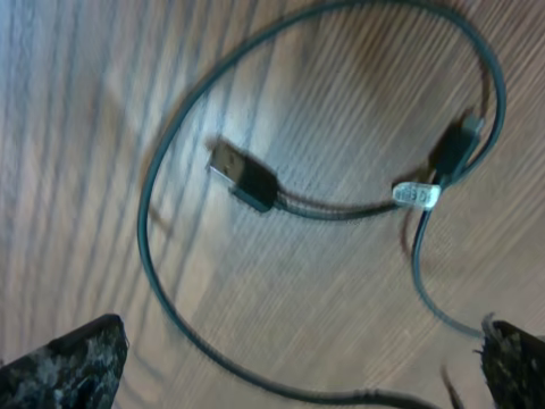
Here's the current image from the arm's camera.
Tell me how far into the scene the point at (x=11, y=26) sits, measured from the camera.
11.7cm
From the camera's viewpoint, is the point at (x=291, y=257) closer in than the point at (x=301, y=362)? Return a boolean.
True
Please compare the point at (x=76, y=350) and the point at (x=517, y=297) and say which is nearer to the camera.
The point at (x=76, y=350)
